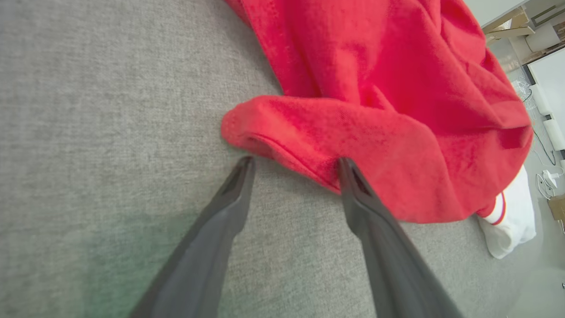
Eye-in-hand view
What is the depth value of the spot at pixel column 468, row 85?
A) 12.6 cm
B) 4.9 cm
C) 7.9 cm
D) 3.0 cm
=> A
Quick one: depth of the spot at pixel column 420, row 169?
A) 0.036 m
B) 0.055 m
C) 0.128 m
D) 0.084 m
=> C
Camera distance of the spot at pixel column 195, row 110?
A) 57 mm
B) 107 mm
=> B
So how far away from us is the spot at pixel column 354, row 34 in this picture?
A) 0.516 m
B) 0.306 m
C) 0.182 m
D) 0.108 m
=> D
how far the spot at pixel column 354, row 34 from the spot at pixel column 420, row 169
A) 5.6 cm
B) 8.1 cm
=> B
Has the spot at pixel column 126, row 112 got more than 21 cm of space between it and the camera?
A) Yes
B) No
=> B
